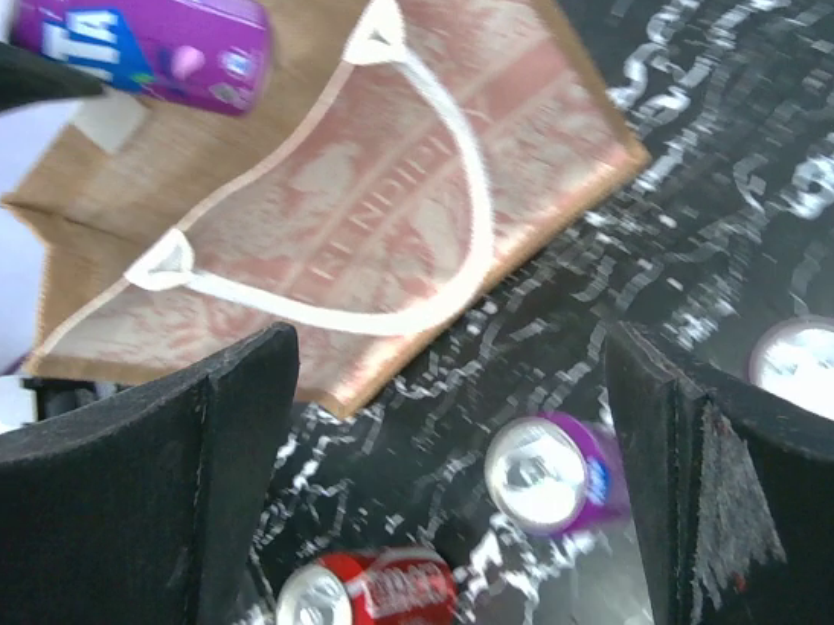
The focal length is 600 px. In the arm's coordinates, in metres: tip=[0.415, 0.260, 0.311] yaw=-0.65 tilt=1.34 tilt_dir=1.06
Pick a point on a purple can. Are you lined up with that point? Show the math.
Purple can: at (150, 29)
Spot straight below the gripper: (683, 453)
Error right in the picture ≈ -0.158 m
Error up in the picture ≈ 0.168 m
Picture right, in the arm's axes = (cos(yaw), sin(yaw)) = (cos(-0.65), sin(-0.65)) = (0.796, -0.605)
Picture up, in the arm's axes = (-sin(yaw), cos(yaw)) = (0.605, 0.796)
Move = error right × picture right + error up × picture up = -0.158 × (0.796, -0.605) + 0.168 × (0.605, 0.796) = (-0.024, 0.229) m
New position = tip + move = (0.415, 0.260) + (-0.024, 0.229) = (0.391, 0.489) m
Length of the move = √((-0.024)² + 0.229²) = 0.230 m
Lined up (within 0.02 m)? 0.230 ≥ 0.02, so no
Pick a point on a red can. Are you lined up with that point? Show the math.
Red can: at (394, 586)
Spot straight below the gripper: (683, 453)
Error right in the picture ≈ -0.169 m
Error up in the picture ≈ -0.075 m
Picture right, in the arm's axes = (cos(yaw), sin(yaw)) = (cos(-0.65), sin(-0.65)) = (0.796, -0.605)
Picture up, in the arm's axes = (-sin(yaw), cos(yaw)) = (0.605, 0.796)
Move = error right × picture right + error up × picture up = -0.169 × (0.796, -0.605) + (-0.075) × (0.605, 0.796) = (-0.180, 0.043) m
New position = tip + move = (0.415, 0.260) + (-0.180, 0.043) = (0.235, 0.303) m
Length of the move = √((-0.180)² + 0.043²) = 0.185 m
Lined up (within 0.02 m)? 0.185 ≥ 0.02, so no
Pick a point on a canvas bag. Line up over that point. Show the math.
Canvas bag: at (420, 37)
Spot straight below the gripper: (683, 453)
Error right in the picture ≈ -0.074 m
Error up in the picture ≈ 0.208 m
Picture right, in the arm's axes = (cos(yaw), sin(yaw)) = (cos(-0.65), sin(-0.65)) = (0.796, -0.605)
Picture up, in the arm's axes = (-sin(yaw), cos(yaw)) = (0.605, 0.796)
Move = error right × picture right + error up × picture up = -0.074 × (0.796, -0.605) + 0.208 × (0.605, 0.796) = (0.067, 0.210) m
New position = tip + move = (0.415, 0.260) + (0.067, 0.210) = (0.482, 0.470) m
Length of the move = √(0.067² + 0.210²) = 0.220 m
Lined up to begin with (within 0.02 m)? 0.220 ≥ 0.02, so no
